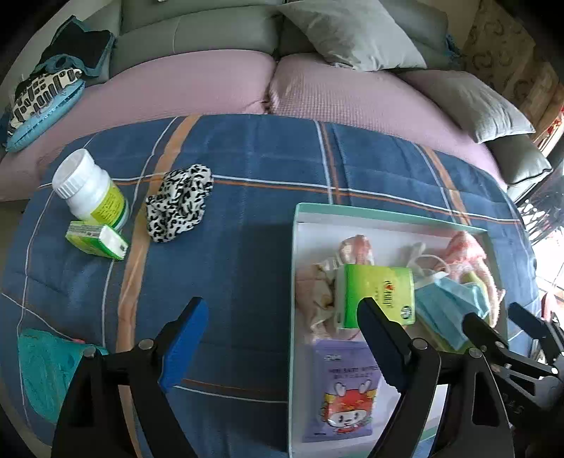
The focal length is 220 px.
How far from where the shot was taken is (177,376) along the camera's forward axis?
6.8 cm

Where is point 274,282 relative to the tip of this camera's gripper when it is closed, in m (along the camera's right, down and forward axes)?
(-0.006, 0.000, 0.056)

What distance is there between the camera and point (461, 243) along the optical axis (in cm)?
17.6

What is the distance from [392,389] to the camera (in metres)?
0.146

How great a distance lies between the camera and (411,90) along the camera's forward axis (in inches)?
17.62

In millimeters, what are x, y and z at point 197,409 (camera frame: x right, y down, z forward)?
(-70, 139, 130)

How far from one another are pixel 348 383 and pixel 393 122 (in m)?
0.446

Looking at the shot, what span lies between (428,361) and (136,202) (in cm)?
28.5

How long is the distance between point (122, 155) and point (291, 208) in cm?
26.6

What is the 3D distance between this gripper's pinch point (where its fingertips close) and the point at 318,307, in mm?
41

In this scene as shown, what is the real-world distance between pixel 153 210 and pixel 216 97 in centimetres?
30.6

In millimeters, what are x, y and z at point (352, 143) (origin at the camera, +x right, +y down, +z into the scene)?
(104, -145, 282)

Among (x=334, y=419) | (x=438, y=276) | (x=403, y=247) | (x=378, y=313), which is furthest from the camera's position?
(x=403, y=247)

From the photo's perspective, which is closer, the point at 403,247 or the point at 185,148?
the point at 403,247

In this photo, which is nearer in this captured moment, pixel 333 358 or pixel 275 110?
pixel 333 358

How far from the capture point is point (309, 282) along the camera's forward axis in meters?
0.167

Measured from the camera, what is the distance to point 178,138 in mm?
257

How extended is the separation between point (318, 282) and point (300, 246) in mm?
46

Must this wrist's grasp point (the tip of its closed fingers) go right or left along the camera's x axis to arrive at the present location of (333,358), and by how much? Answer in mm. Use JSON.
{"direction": "right", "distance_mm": 39}

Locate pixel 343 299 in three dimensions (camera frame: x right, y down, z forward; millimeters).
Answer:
(43, 39, 141)

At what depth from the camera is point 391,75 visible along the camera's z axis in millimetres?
487

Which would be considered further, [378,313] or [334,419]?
[334,419]

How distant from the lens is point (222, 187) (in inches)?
8.81

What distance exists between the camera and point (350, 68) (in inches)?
17.69

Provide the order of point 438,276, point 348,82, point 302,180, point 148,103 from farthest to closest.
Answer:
point 348,82 → point 148,103 → point 302,180 → point 438,276

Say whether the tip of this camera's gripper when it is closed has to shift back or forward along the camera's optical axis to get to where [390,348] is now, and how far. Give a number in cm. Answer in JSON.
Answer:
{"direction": "back", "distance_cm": 5.8}

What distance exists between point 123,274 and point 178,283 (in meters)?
0.066
